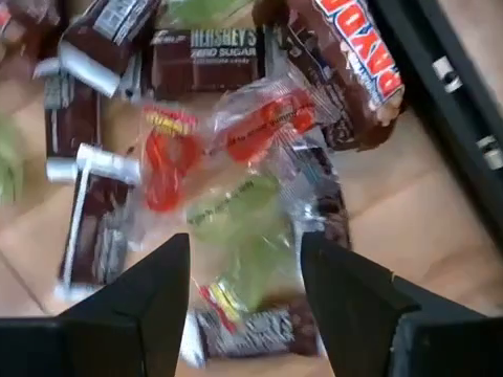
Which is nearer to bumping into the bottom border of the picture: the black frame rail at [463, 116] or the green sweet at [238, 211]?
the green sweet
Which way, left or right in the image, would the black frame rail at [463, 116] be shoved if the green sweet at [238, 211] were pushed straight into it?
right
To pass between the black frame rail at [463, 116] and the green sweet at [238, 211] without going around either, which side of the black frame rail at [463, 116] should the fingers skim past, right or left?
left
